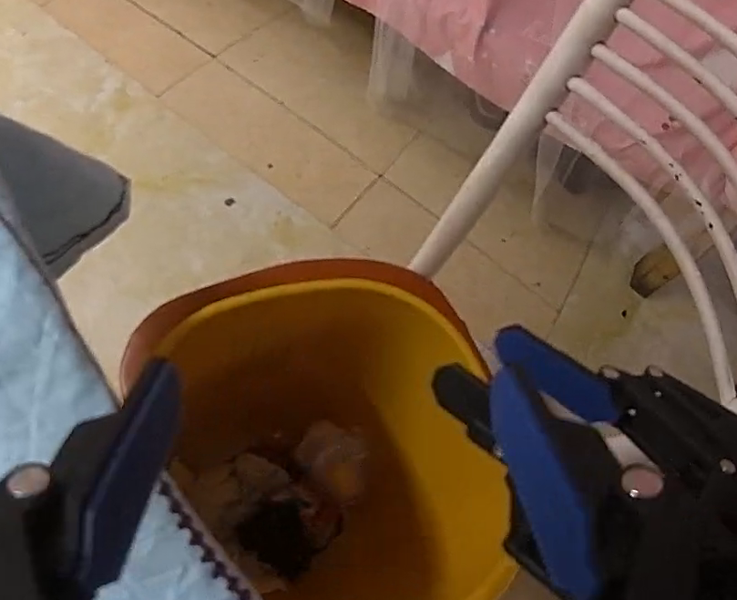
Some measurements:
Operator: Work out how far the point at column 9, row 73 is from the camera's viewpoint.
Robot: Approximately 1049mm.
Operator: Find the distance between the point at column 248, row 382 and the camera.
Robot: Maybe 419mm.
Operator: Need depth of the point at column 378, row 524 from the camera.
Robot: It's roughly 454mm from the lens.
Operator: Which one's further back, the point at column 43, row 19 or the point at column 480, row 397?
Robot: the point at column 43, row 19
